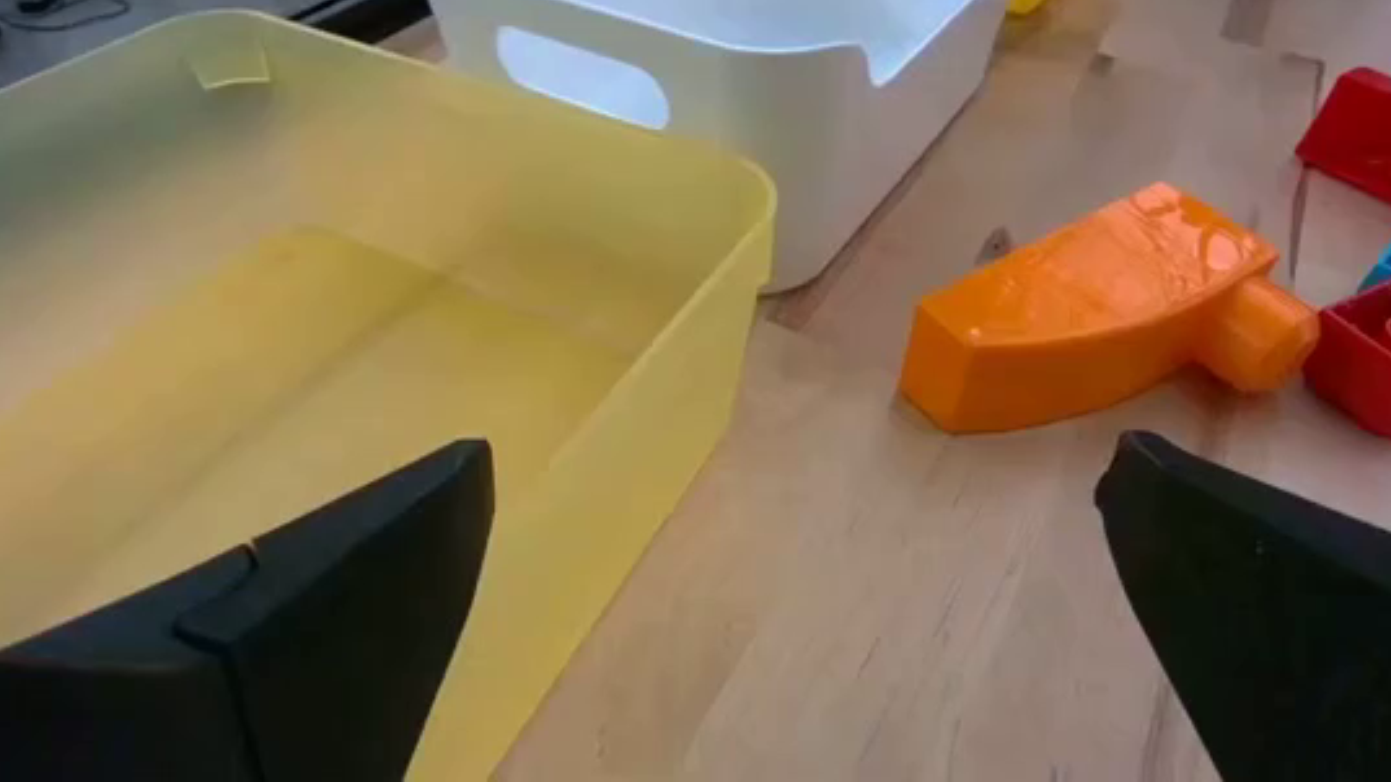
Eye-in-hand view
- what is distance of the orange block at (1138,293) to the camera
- 20.3 centimeters
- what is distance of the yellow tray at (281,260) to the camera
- 25.6 centimeters
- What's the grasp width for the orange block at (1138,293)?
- 4.9 centimeters
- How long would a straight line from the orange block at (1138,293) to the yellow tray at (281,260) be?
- 24.3 centimeters
